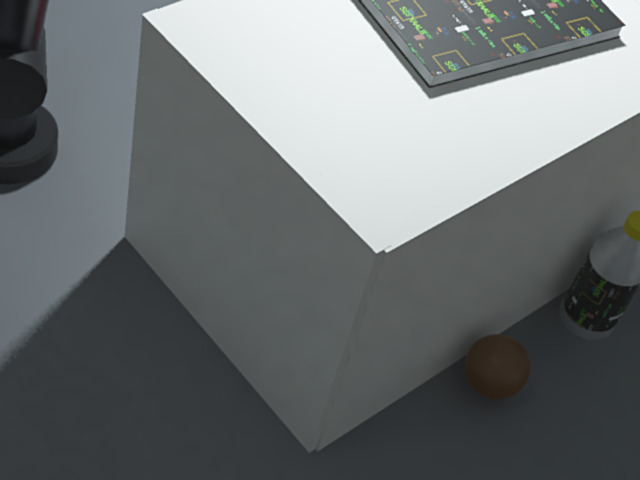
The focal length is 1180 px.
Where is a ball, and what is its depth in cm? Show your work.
Location: (497, 366)
Endpoints: (465, 367), (530, 367)
Span in pixels = 530 − 465 = 65 px
Real span ≈ 6.5 cm
Distance from the camera = focal length × real span ÷ span in pixels = 1180 × 6.5 ÷ 65 = 118.0 cm
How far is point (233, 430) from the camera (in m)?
1.137
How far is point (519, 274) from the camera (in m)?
1.174
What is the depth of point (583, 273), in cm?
124.7
